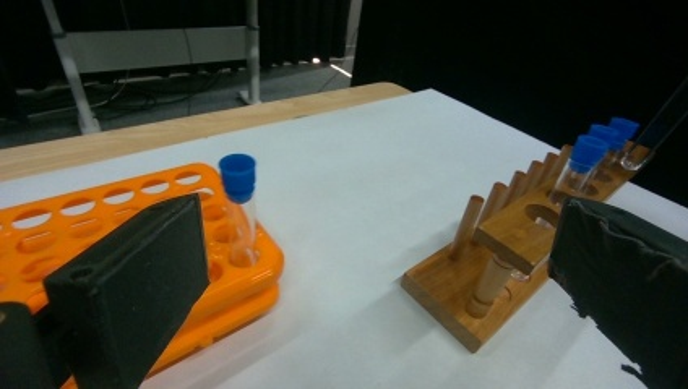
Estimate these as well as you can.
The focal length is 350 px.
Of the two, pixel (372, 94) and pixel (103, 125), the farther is pixel (103, 125).
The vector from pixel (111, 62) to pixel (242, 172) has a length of 164.3 centimeters.
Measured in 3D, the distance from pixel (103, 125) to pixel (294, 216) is 163.1 centimeters.
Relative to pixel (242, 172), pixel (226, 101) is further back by 173.1 centimeters.
